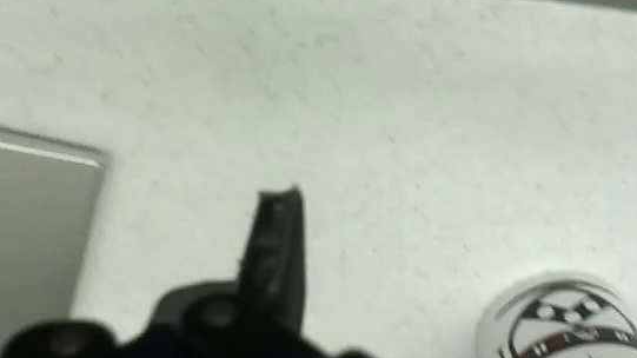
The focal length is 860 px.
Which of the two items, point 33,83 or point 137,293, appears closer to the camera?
point 33,83

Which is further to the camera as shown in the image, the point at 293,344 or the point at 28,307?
the point at 28,307

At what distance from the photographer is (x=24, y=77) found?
14.74 inches

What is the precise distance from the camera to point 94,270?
16.89 inches

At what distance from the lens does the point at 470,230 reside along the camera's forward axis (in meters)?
0.43

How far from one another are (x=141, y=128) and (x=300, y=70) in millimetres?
76

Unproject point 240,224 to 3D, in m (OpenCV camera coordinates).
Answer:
(-0.037, 0.021, 0.419)

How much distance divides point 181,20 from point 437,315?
0.20m

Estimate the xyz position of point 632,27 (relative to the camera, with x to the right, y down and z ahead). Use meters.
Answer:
(0.140, -0.067, 0.374)

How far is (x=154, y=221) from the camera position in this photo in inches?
16.37

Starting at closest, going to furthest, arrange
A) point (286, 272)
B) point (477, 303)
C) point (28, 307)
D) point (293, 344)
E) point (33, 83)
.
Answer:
point (293, 344) → point (286, 272) → point (33, 83) → point (28, 307) → point (477, 303)

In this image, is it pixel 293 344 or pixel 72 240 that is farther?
pixel 72 240

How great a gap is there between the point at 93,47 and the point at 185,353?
27.8 cm

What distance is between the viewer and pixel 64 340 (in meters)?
0.11

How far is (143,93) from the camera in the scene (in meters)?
0.38

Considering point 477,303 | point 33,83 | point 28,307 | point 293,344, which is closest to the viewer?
point 293,344

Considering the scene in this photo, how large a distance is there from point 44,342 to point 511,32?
300mm

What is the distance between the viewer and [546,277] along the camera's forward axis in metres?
0.44

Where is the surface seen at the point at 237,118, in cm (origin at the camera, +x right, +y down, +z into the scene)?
(-3.6, -2.8, 38.9)

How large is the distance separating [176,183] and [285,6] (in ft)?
0.33

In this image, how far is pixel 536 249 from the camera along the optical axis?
0.44 m

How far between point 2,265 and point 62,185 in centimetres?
5.2

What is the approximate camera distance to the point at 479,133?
0.40 metres
